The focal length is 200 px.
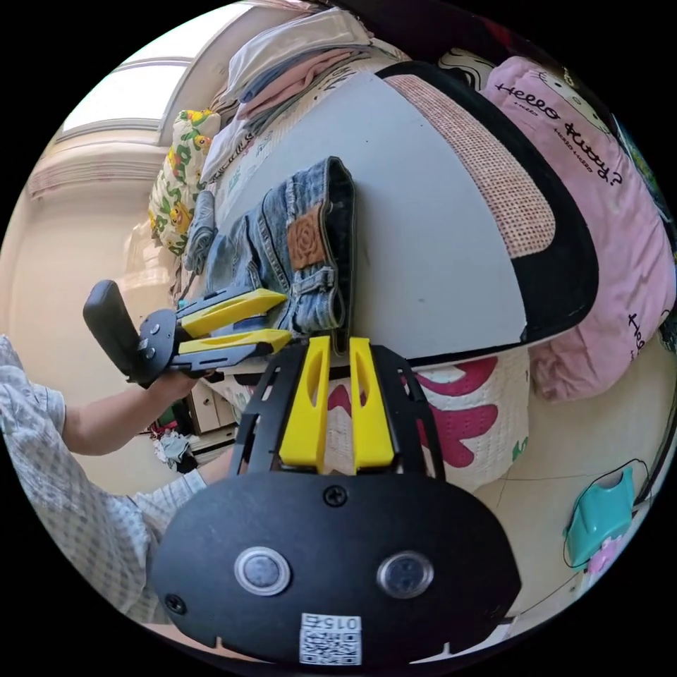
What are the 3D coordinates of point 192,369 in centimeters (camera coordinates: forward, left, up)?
(15.2, 13.3, -2.3)

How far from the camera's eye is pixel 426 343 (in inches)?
4.93

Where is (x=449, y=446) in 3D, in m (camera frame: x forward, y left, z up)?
(0.122, -0.084, -0.077)

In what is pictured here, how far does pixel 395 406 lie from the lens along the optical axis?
0.250 feet

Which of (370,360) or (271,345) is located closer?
(370,360)

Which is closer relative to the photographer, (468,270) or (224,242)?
(468,270)

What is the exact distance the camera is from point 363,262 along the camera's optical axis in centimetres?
15.4

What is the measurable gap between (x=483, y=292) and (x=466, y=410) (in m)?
0.080

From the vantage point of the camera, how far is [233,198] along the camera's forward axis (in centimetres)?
39.0

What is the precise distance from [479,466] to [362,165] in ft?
0.922

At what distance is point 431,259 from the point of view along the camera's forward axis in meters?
0.116

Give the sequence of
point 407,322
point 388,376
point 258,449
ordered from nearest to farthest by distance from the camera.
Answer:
point 258,449 → point 388,376 → point 407,322

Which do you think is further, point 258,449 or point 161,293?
point 161,293

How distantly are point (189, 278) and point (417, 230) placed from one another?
1266 mm

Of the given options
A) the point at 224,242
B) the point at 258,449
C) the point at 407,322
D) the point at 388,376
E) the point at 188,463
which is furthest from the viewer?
the point at 188,463

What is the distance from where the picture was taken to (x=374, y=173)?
135 mm

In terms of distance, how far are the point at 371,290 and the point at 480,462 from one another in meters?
0.165

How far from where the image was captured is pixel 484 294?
3.81 inches

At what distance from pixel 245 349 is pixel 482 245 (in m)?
0.188

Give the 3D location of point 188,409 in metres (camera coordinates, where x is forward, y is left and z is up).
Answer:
(1.285, 1.207, -0.531)

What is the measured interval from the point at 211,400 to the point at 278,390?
63.94 inches

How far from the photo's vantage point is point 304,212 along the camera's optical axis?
14.0 cm

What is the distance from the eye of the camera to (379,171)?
0.131 metres
